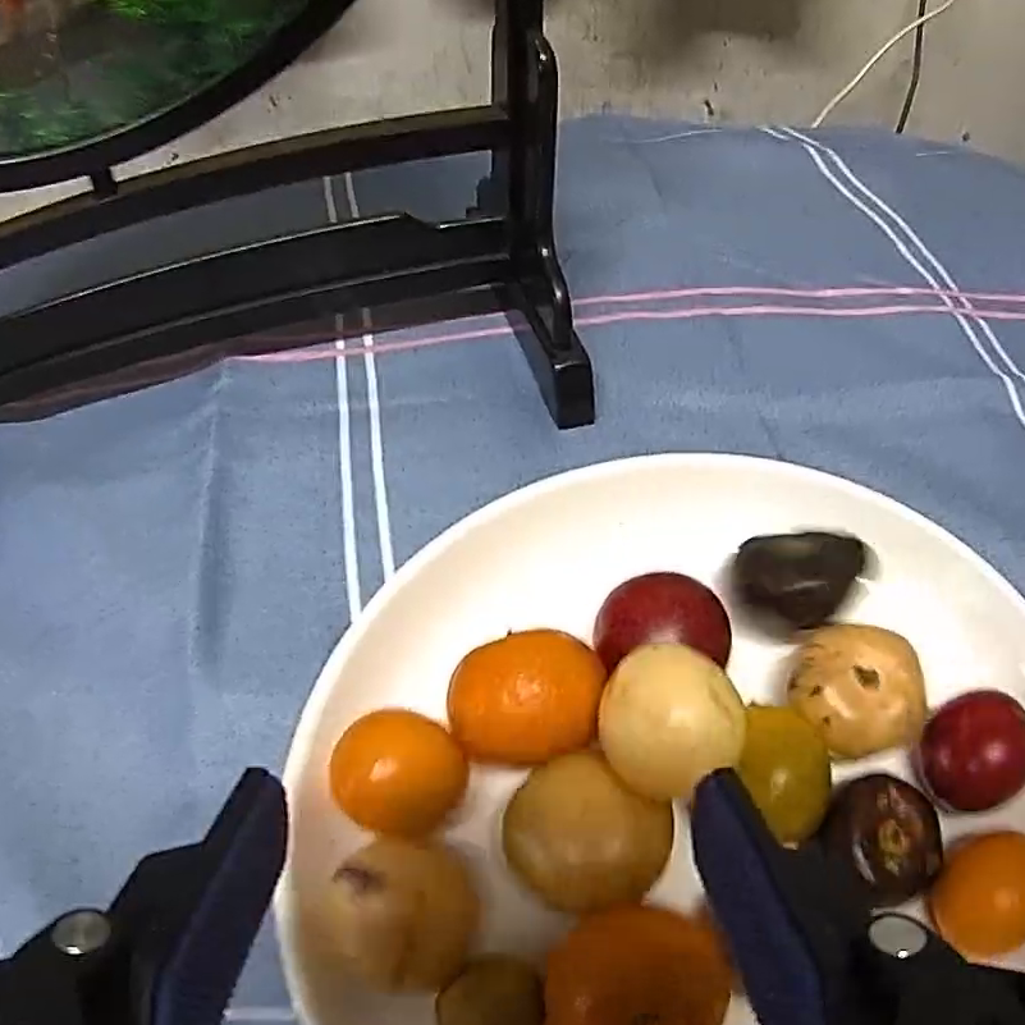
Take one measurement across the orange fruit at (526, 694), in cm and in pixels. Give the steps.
Actual size ~ 3.5 cm
Edge pixels: (526, 631), (526, 764)
Size in the image = 764 - 631 = 133 px
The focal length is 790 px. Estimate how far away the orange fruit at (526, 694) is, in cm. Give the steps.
Distance = focal length * actual size / size in the image = 790 * 3.5 / 133 = 20.8 cm
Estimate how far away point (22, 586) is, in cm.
27.7
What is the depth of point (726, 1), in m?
0.745
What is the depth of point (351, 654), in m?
0.223
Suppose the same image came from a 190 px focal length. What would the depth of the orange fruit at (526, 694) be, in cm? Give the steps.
Distance = focal length * actual size / size in the image = 190 * 3.5 / 133 = 5.0 cm
